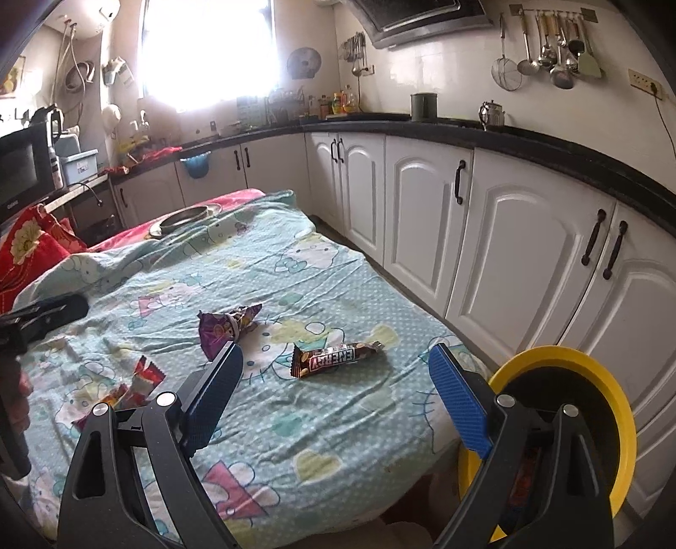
Next, the distance between the spot at pixel x=486, y=293 and the spot at pixel x=294, y=138. [millimeters] Use a full sentence. Answer: The estimated distance from the spot at pixel x=294, y=138 to the spot at pixel x=486, y=293 is 1387 mm.
Give the depth of the spot at pixel x=551, y=315 relative to the camera. [millimeters] Use a full sentence. Answer: Measured from the camera, the spot at pixel x=551, y=315 is 458 mm away.
The spot at pixel x=294, y=138 vs the spot at pixel x=210, y=303: is the first one farther from the camera? Yes or no? Answer: Yes
In three-dimensional space, how far apart are the spot at pixel x=551, y=315 and the spot at pixel x=210, y=303 in millimeters? Use a full sentence. Answer: The Euclidean distance from the spot at pixel x=551, y=315 to the spot at pixel x=210, y=303 measures 698 mm.
What's the straight distance from the spot at pixel x=345, y=296 over to the spot at pixel x=477, y=273 in millimeters? Use a full sentence. Answer: The estimated distance from the spot at pixel x=477, y=273 to the spot at pixel x=345, y=296 is 548 mm.
